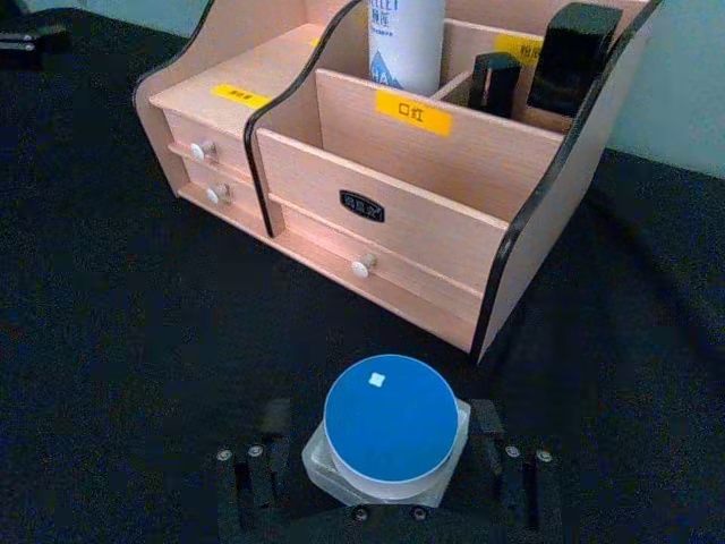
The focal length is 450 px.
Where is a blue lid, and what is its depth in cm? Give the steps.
Position in the image: (391, 408)
Endpoints: (324, 419), (457, 419)
Size in the image = 457 - 324 = 133 px
Real size ≈ 4.9 cm
Depth = focal length · real size / size in the image = 450 · 4.9 / 133 = 16.6 cm
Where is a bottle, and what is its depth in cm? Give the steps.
Position in the image: (406, 27)
Endpoints: (369, 48), (442, 48)
Size in the image = 442 - 369 = 73 px
Real size ≈ 4.3 cm
Depth = focal length · real size / size in the image = 450 · 4.3 / 73 = 26.5 cm
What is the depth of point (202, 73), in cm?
33.7
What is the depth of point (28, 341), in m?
0.279
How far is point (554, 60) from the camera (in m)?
0.212
